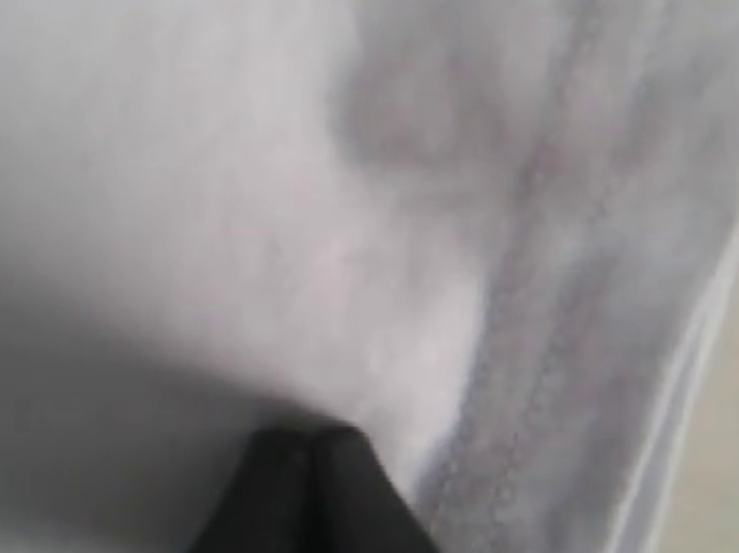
point (405, 62) camera depth:
107 millimetres
lens-to-point (213, 388) distance:
110 millimetres
point (472, 286) z distance from camera:
117 millimetres
depth of point (411, 219):
112 millimetres
viewer distance to point (397, 76):
107 millimetres
distance camera to point (113, 537):
112 millimetres
sensor-to-point (446, 121) distance:
110 millimetres
